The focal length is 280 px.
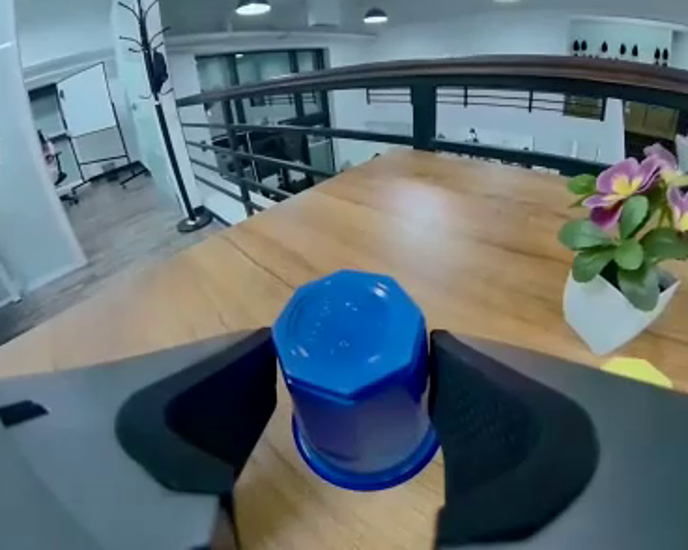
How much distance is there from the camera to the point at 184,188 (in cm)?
197.3

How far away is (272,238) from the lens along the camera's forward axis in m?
0.378

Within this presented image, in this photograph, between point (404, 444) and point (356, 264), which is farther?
point (356, 264)

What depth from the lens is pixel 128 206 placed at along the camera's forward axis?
2630 mm

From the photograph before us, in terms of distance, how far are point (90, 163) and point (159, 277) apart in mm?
4943

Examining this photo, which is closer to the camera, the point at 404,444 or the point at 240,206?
the point at 404,444

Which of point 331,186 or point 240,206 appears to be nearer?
point 331,186

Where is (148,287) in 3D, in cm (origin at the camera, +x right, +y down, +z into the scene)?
(-23.6, 2.5, 31.5)

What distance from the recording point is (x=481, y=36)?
3692mm

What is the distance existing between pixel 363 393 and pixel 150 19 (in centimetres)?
244.0

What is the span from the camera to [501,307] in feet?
0.802

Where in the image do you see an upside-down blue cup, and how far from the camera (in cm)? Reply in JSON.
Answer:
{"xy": [348, 375], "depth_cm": 8.3}

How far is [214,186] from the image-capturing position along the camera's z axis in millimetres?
2218

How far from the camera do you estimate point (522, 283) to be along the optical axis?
26.1 centimetres

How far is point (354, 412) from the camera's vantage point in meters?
0.085

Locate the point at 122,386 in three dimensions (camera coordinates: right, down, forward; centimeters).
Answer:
(-4.8, 2.7, 5.4)

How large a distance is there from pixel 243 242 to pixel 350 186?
21.8 cm

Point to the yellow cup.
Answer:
(632, 375)

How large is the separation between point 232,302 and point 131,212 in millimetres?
3061
